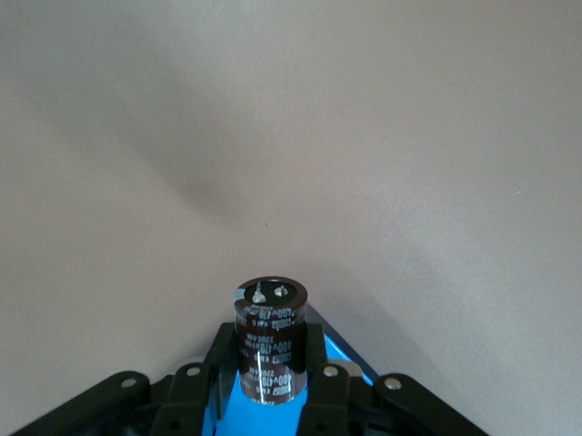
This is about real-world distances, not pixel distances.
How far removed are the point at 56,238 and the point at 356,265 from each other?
24.3cm

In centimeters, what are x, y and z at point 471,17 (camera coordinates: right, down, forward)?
(12.2, -13.5, 24.0)

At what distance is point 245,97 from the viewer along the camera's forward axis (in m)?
0.256

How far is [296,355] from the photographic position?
14.0 centimetres

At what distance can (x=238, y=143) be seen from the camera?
265 millimetres

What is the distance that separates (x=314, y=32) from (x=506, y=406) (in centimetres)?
36.4

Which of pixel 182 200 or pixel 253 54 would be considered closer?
pixel 253 54

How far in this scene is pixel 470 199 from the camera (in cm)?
27.3

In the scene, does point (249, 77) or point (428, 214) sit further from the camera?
point (428, 214)

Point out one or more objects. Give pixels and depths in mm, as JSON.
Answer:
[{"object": "electrolytic capacitor", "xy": [270, 342], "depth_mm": 134}]

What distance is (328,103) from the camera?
0.256 metres

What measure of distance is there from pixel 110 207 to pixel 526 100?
0.320 m

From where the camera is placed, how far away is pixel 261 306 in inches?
5.26

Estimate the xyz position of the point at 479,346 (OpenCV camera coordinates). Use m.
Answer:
(0.165, 0.113, 0.309)

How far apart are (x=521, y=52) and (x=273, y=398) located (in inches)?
10.67

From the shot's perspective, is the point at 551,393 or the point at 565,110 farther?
the point at 551,393

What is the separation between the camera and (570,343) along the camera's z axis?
0.307m

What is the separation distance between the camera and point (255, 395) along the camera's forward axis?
144 mm
